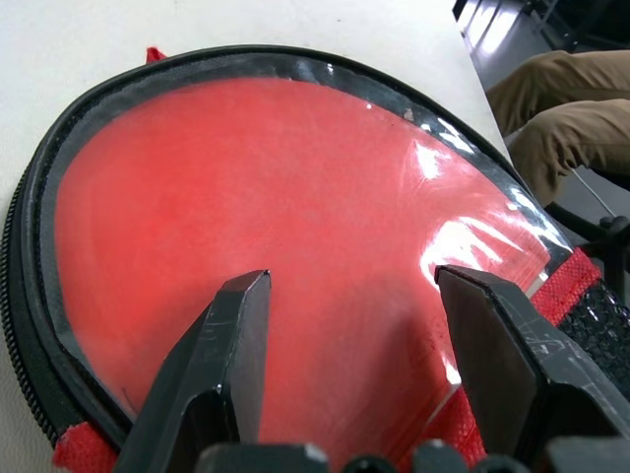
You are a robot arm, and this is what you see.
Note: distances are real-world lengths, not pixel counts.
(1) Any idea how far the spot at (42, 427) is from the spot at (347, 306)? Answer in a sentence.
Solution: That's roughly 0.076 m.
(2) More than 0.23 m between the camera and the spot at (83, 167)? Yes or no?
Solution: no
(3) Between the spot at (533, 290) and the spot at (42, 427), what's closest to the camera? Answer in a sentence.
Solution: I'd say the spot at (42, 427).
